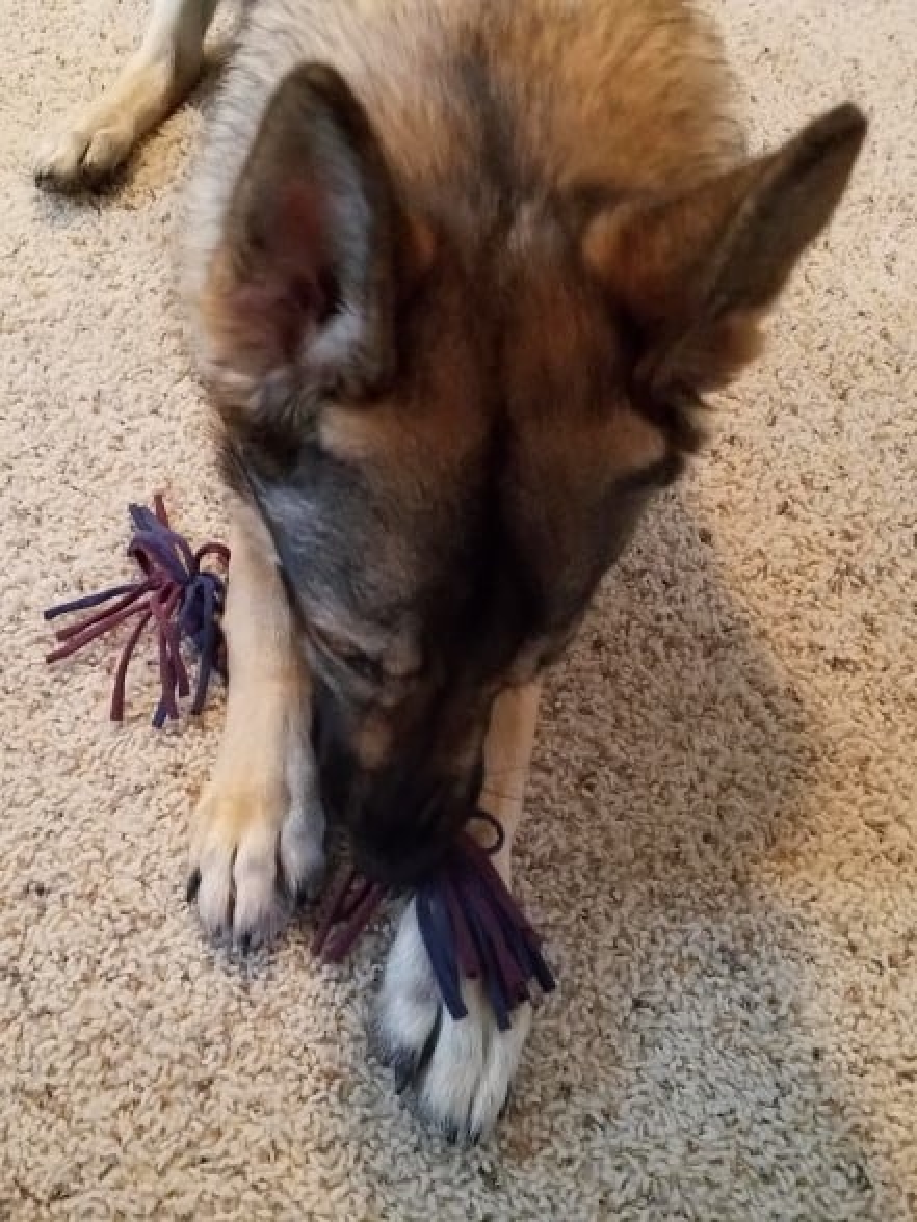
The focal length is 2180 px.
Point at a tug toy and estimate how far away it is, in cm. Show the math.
Pixel: (443, 896)
Endpoints: (127, 547), (527, 1000)
Span in the image = sqrt((527 - 127)**2 + (1000 - 547)**2) = 604 px
Real span ~ 26.0 cm
Depth = focal length * real span / span in the image = 2180 * 26.0 / 604 = 93.8 cm
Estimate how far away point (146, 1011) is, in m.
0.915
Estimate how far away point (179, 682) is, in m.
1.013
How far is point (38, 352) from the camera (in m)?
1.132
